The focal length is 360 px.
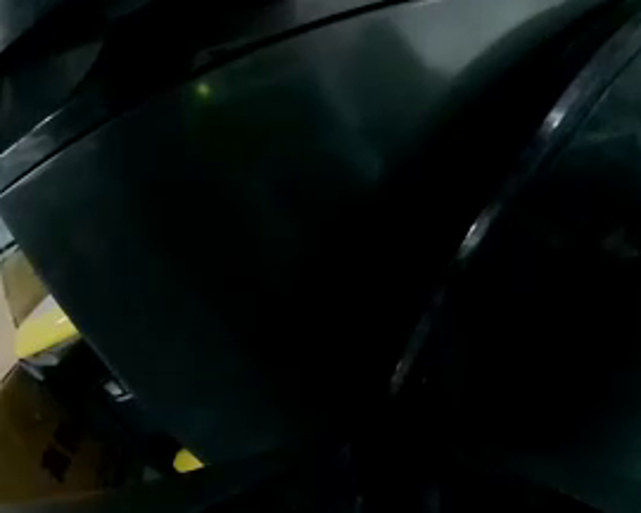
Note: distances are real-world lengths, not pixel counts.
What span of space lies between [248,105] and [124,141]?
0.042 m

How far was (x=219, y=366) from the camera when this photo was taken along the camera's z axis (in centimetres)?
14.6

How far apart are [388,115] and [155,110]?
73mm

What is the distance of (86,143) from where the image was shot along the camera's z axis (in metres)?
0.109

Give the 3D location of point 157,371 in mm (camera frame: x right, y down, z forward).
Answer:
(-69, 47, 146)

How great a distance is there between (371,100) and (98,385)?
822mm

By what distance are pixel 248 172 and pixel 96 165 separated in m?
0.051

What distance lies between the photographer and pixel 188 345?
5.56 inches

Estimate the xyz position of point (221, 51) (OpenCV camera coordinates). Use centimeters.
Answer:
(-3.2, -6.2, 10.3)

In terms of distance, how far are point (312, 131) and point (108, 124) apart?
6.6cm

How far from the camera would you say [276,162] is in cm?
11.6

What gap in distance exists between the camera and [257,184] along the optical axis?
0.388ft

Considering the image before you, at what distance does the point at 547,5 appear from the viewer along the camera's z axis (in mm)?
95

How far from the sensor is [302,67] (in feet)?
0.343

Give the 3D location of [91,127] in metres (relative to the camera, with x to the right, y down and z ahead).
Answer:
(-0.076, -0.041, 0.109)

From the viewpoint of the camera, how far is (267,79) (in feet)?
0.347

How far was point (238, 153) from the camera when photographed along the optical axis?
11.4 centimetres

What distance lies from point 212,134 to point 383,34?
0.061 metres
